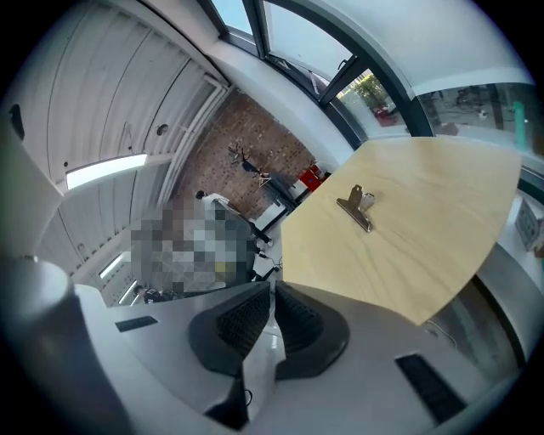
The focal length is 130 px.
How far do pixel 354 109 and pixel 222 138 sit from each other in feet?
7.678

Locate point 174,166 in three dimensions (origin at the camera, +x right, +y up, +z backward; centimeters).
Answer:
(-206.1, 106.4, -221.0)

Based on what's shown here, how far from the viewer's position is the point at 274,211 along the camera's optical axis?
2.886 metres

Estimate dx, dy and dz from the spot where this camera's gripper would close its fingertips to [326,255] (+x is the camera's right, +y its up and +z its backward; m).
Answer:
(0.141, -0.041, -0.196)

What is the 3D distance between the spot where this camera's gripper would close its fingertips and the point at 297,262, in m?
0.291

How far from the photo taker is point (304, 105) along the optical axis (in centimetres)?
111.8

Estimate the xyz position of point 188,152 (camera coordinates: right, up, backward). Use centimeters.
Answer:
(-182.5, 140.4, -230.5)

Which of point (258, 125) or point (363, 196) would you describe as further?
point (258, 125)

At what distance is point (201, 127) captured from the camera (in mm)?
2056

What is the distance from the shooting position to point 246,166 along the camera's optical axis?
2189mm

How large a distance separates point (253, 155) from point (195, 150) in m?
1.311

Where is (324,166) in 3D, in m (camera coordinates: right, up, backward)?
(0.987, 0.982, -2.301)

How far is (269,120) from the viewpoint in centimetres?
212.7

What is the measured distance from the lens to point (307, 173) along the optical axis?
1766 mm

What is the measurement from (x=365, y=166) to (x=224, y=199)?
2.122 meters

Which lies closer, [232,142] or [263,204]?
[232,142]

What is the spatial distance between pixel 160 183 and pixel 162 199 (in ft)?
1.564

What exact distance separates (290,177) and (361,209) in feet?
8.092

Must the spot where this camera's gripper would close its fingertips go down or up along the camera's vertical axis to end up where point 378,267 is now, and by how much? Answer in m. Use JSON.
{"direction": "down", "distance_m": 0.033}

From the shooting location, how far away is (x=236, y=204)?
2.900 metres

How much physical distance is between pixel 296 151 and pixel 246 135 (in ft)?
3.375

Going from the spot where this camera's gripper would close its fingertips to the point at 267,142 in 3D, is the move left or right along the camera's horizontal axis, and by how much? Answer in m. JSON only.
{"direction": "left", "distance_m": 0.108}

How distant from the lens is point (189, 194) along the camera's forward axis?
2.827 meters

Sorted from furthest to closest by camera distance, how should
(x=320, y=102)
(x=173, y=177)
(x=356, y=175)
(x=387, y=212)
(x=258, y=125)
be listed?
(x=173, y=177) → (x=258, y=125) → (x=320, y=102) → (x=356, y=175) → (x=387, y=212)

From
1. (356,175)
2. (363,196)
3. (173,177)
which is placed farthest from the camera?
(173,177)

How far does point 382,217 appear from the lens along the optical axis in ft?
0.749

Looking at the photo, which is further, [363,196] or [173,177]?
[173,177]
